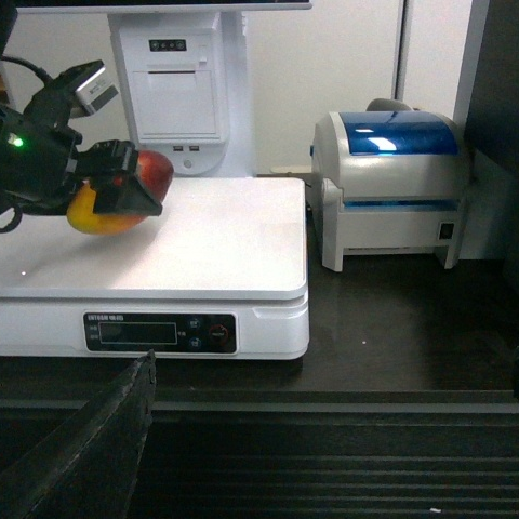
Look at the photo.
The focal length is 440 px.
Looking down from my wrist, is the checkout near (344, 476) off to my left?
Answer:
nope
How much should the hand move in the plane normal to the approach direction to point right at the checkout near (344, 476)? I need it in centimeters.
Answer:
To center the checkout near (344, 476) on the tool axis, the gripper moves 4.1 cm right and 32.0 cm down.
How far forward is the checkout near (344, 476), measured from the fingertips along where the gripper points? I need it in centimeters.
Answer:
Along the gripper's pointing direction, the checkout near (344, 476) lies ahead of the fingertips by 19.3 cm.
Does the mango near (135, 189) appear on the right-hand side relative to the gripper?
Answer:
nope
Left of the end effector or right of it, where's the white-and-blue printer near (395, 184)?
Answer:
In this image, the white-and-blue printer near (395, 184) sits on the gripper's right.
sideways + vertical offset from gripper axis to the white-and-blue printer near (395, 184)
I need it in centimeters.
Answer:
To line the gripper up with the white-and-blue printer near (395, 184) in its own frame, it should move 10.4 cm right and 9.7 cm down.
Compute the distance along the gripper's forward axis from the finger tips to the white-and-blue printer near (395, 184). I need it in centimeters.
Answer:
The fingertips would draw even with the white-and-blue printer near (395, 184) after a forward move of 40.5 cm.
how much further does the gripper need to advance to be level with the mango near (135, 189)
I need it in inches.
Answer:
Looking down the gripper's axis, the fingertips are behind the mango near (135, 189) by 10.6 in.
